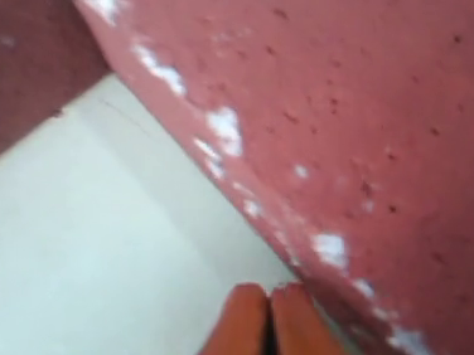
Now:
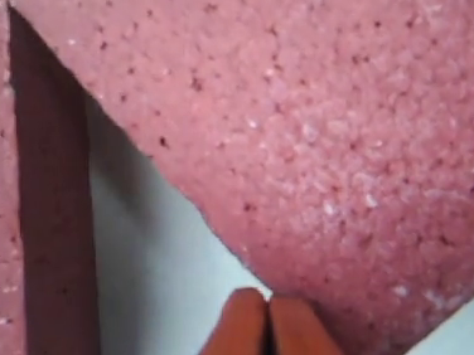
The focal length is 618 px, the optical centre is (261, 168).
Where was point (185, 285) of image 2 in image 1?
out of view
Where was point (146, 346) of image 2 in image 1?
out of view
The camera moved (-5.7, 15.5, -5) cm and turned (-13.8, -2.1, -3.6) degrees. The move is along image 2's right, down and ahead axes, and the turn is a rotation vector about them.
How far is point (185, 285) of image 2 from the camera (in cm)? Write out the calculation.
In image 1: out of view, so can't triangulate
Depth ≈ 19.8 cm
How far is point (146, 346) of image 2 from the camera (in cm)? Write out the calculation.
In image 1: out of view, so can't triangulate
Depth ≈ 19.6 cm
